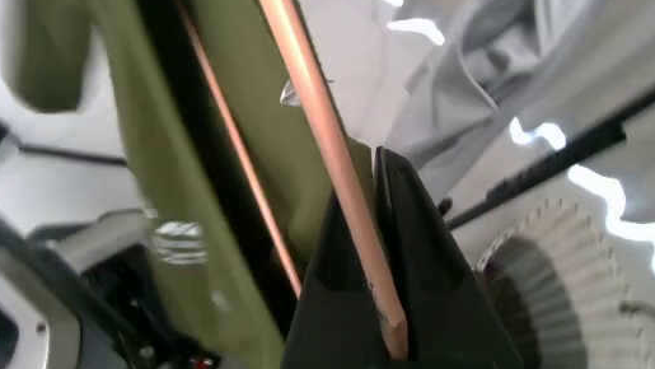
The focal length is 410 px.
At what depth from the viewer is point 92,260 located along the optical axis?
79.5 cm

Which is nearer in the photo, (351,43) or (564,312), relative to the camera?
(564,312)

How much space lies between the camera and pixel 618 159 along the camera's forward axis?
1.252m

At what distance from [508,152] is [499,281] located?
49.2 cm

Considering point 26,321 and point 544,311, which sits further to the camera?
point 544,311

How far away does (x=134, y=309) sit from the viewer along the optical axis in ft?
2.682

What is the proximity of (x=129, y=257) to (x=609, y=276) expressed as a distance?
36.64 inches

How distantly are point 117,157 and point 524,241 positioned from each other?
1.052m

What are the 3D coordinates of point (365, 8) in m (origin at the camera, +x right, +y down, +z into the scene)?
(0.137, -0.630, 1.445)

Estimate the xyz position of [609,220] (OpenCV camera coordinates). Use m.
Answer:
(0.947, 0.122, 1.345)

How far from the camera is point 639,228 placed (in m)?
1.339

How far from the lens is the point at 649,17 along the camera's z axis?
3.048 feet

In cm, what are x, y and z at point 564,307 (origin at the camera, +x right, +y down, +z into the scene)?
(51.9, 26.9, 88.8)

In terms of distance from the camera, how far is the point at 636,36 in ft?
3.193

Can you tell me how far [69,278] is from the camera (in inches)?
16.01

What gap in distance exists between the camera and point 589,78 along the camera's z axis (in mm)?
1131

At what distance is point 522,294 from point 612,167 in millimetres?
622

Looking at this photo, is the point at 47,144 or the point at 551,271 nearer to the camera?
the point at 551,271

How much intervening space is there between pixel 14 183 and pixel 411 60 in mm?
1205

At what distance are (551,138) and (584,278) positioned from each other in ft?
2.243

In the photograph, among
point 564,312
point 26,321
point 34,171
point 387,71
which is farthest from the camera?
point 387,71

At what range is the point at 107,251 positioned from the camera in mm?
804

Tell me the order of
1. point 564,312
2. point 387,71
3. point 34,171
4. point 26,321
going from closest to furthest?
1. point 26,321
2. point 564,312
3. point 34,171
4. point 387,71
